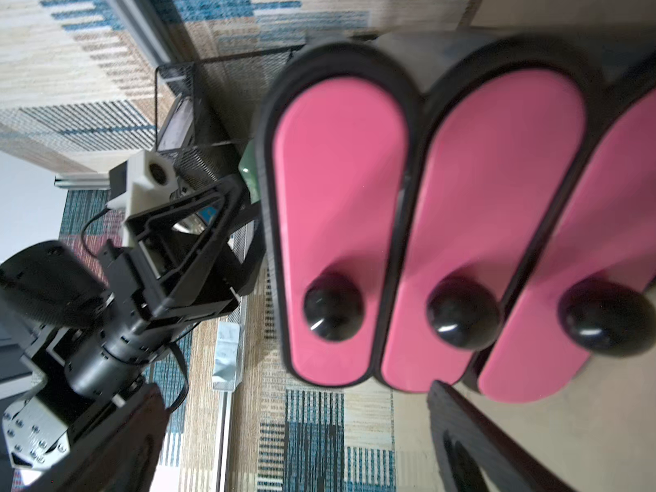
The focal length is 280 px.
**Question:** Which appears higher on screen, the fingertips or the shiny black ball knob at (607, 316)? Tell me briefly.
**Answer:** The shiny black ball knob at (607, 316) is higher in the picture.

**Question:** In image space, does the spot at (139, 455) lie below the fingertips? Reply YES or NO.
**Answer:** YES.

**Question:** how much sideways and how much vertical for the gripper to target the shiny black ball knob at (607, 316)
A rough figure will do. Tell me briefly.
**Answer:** About 13 cm to the right and 1 cm up.

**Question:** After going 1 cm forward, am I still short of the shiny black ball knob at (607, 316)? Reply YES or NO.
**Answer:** YES

